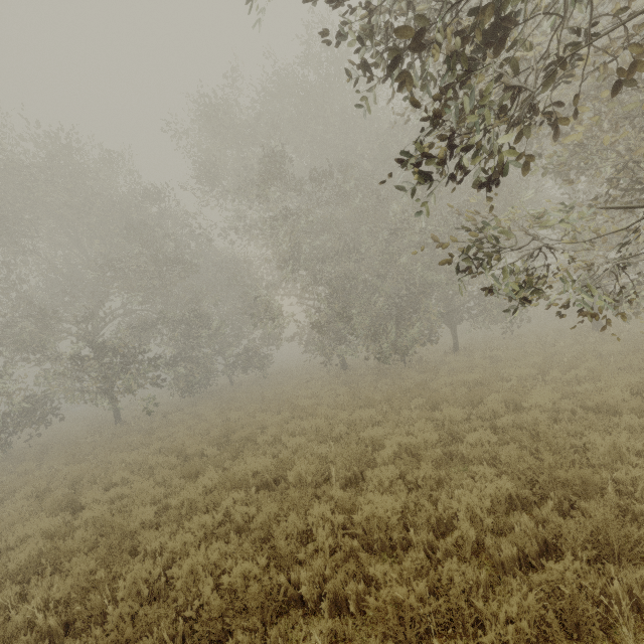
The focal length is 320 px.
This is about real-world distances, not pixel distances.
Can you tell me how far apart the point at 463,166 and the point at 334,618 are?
5.33 metres

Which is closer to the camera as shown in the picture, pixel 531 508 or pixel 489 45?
pixel 489 45

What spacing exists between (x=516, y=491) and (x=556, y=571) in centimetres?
169

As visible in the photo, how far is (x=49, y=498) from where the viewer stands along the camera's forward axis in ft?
28.9

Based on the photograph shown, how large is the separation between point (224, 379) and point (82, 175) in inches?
835

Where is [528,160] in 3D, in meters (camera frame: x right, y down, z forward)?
(2.25, -1.76, 3.50)

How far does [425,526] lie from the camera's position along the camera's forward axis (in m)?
4.71

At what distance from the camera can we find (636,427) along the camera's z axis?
5867mm

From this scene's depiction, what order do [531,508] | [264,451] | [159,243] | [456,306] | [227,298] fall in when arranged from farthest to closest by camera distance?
[227,298] → [456,306] → [159,243] → [264,451] → [531,508]

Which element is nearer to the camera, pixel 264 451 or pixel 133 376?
pixel 264 451

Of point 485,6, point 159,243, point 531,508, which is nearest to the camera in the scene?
point 485,6

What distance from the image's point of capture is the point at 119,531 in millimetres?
6164

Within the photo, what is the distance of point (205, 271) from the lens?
73.2ft

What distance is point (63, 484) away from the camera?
10195mm

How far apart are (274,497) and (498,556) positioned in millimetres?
4263

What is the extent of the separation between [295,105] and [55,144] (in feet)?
42.0

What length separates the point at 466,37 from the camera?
9.18 ft

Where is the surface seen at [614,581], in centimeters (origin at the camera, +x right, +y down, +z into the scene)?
(280, 248, 308)

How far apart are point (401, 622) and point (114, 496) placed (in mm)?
8178

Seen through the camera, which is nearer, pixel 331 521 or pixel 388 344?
pixel 331 521

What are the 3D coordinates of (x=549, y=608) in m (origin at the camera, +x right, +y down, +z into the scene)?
(2.27, 2.85, 3.21)

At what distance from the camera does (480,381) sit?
36.8ft

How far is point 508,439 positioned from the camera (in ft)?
21.1
